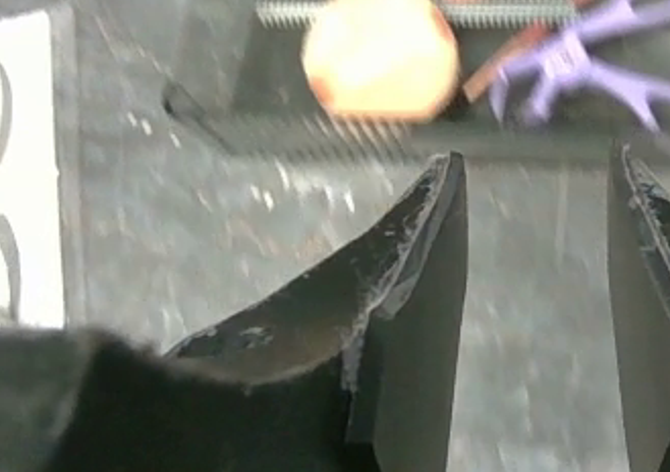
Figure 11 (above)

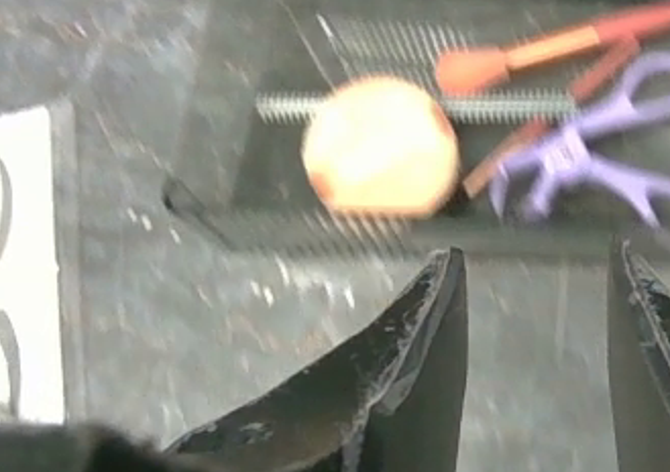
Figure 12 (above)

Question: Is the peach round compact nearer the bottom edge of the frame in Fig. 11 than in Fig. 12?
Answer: no

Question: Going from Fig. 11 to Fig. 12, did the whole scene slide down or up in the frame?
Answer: down

